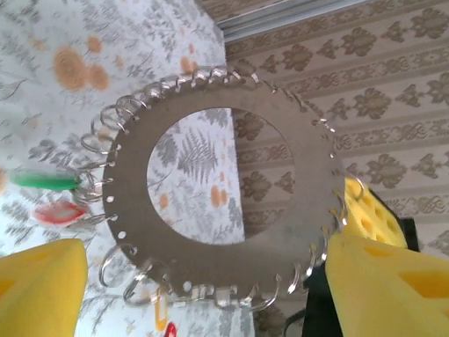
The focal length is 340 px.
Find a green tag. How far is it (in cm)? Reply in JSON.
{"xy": [46, 177], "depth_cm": 30.3}
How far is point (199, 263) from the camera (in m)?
0.17
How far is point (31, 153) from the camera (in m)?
0.29
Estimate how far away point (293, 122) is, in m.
0.20
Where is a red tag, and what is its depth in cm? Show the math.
Location: (61, 213)
Edge pixels: (60, 200), (60, 225)
Size in the image = 225 - 200 = 25 px
True size ≈ 2.3 cm
Distance = focal length * true size / size in the image = 340 * 2.3 / 25 = 31.3 cm
